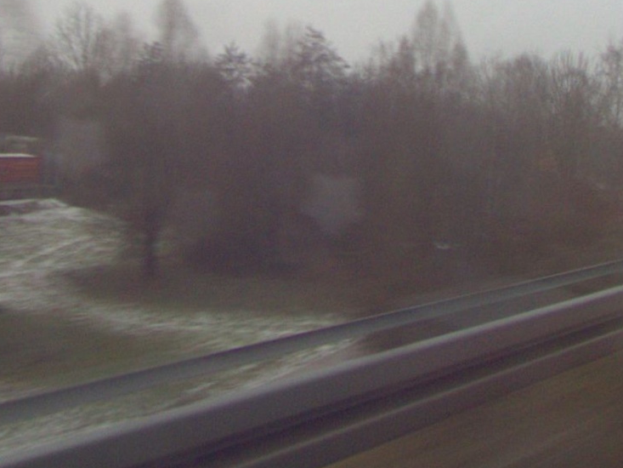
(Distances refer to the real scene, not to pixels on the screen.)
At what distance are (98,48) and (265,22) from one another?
10.8m

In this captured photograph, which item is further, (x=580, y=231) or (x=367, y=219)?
(x=580, y=231)

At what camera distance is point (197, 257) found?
2002 inches

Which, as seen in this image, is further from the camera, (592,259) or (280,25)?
(280,25)

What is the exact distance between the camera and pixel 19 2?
32.5 metres

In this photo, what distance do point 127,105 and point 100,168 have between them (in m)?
4.18

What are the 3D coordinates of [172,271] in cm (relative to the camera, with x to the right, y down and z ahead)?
(-831, 212, 5019)

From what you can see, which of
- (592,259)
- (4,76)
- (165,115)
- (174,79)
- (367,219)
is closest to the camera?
(592,259)

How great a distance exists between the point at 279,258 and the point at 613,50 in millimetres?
25679

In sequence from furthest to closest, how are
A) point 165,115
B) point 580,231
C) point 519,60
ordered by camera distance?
point 519,60 → point 165,115 → point 580,231

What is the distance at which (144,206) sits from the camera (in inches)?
1738

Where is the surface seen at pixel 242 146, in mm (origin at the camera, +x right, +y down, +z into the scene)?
(-4567, -5516, 55792)

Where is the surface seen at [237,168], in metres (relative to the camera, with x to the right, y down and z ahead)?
(-4.88, -4.15, 55.53)

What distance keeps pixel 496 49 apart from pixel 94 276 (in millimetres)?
30352

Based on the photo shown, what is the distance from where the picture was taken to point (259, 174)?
166 feet

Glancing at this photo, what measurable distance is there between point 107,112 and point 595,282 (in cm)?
3230

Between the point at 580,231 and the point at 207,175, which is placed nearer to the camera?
the point at 580,231

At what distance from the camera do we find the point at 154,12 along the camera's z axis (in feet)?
151

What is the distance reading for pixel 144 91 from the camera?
44104 mm

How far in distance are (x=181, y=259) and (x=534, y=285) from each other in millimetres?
33739

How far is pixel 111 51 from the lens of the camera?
47.6m

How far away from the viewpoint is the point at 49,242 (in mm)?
55605

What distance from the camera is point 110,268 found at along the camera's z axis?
160 feet
